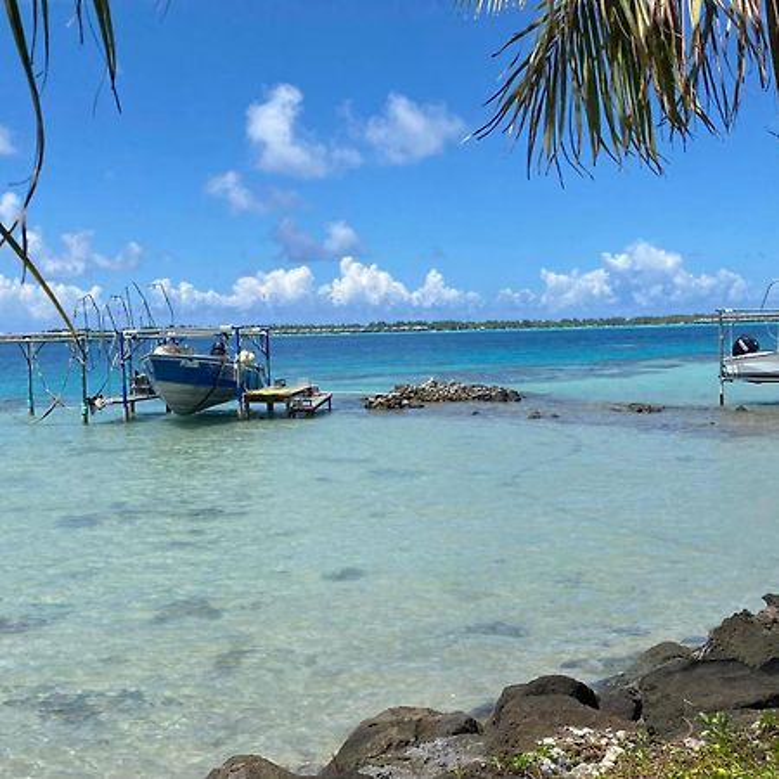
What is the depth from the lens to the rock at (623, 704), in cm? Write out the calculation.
Opposite edges: (599, 704), (641, 704)
Physical size across the line of sight: about 23.3 cm
Size in pixels = 641 - 599 = 42 px
Focal length: about 960 px
Distance from the camera = focal length * physical size / size in pixels = 960 * 23.3 / 42 = 532.6 cm
